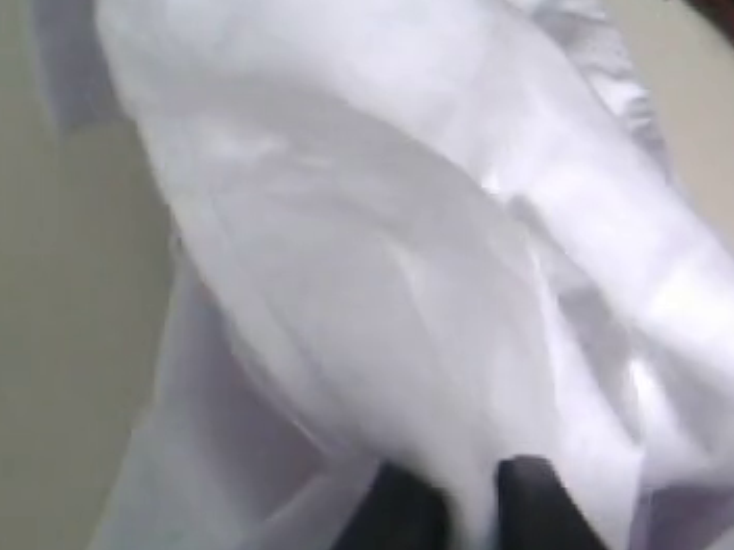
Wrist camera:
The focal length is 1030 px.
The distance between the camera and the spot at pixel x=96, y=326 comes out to 26.3 cm.
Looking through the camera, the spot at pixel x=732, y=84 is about 30.9 cm away.
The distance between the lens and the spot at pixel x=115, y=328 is 26.3 cm.
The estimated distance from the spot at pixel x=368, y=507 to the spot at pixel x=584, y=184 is 15.2 cm.
